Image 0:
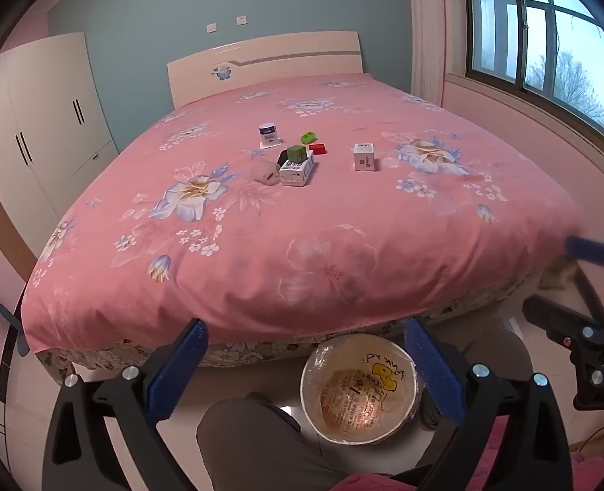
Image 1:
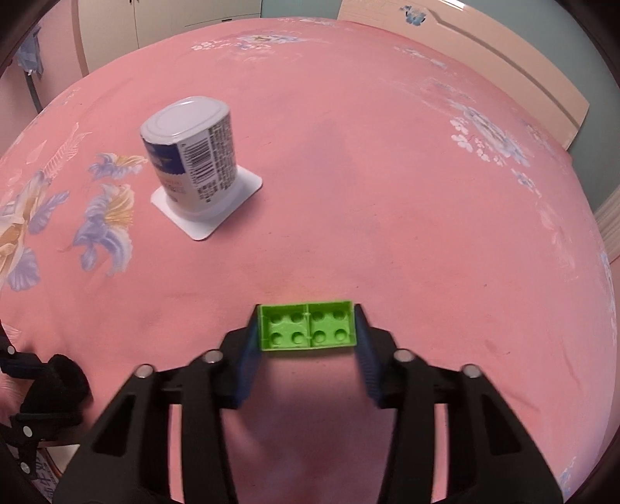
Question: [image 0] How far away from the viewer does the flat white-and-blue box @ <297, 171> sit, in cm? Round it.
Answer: 47 centimetres

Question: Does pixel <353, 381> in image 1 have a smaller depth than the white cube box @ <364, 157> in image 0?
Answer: yes

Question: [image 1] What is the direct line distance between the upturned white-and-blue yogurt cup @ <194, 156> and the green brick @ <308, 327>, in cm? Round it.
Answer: 10 centimetres

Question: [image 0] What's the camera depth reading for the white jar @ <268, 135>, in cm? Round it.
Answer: 64 centimetres

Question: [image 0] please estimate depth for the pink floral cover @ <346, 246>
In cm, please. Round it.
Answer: 37 centimetres

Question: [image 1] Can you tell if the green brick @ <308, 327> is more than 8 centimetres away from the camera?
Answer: yes

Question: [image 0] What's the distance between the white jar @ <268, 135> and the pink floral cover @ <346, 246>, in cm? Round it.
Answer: 45 centimetres

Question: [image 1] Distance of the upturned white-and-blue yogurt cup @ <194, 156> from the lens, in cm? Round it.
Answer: 10 centimetres

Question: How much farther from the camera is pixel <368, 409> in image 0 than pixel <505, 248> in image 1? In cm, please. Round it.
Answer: 43 centimetres

